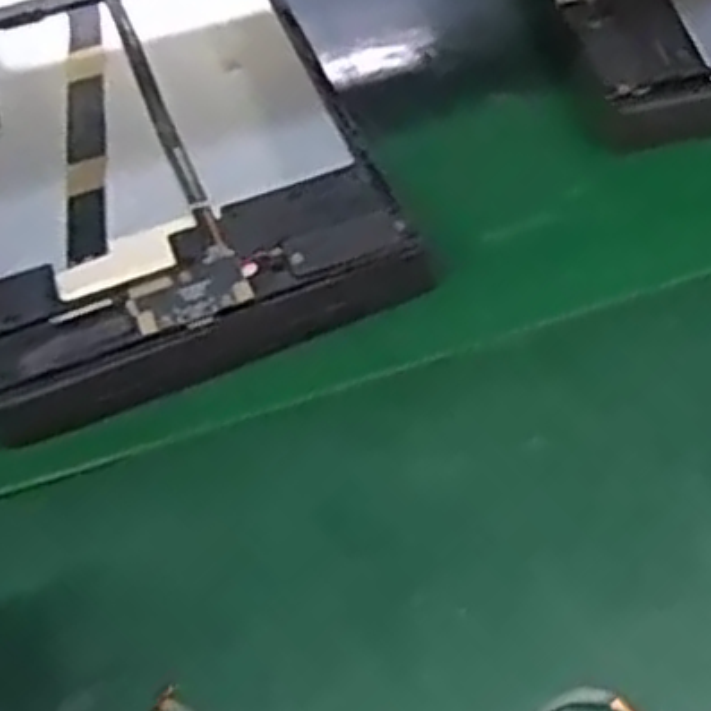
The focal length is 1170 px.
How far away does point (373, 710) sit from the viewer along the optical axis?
32.8 centimetres

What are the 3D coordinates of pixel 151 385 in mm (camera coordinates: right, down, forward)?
(-65, 9, 388)

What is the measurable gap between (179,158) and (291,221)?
0.055 meters

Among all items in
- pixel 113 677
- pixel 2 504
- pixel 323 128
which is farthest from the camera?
pixel 323 128

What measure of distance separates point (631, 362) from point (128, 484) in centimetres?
16.6

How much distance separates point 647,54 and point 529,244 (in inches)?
3.59

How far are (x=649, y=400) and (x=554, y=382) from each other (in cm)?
3.1

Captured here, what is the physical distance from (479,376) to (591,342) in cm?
3.9

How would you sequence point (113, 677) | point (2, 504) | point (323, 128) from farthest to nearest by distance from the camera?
1. point (323, 128)
2. point (2, 504)
3. point (113, 677)

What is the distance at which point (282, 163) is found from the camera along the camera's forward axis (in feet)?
1.388

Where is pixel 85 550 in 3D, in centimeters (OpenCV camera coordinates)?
(-8.2, 5.9, 37.2)

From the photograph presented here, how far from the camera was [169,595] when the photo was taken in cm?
35.9

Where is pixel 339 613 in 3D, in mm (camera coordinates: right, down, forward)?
(-4, 75, 349)

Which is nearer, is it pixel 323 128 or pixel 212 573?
pixel 212 573

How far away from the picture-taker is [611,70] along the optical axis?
436mm

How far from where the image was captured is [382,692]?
33.1cm

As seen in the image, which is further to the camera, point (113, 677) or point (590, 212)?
point (590, 212)

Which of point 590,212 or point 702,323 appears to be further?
point 590,212

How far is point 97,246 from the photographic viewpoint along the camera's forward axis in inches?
16.22

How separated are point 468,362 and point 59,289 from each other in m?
0.138

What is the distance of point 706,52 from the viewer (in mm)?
437

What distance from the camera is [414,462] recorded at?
1.212 feet

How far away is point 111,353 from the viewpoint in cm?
38.3
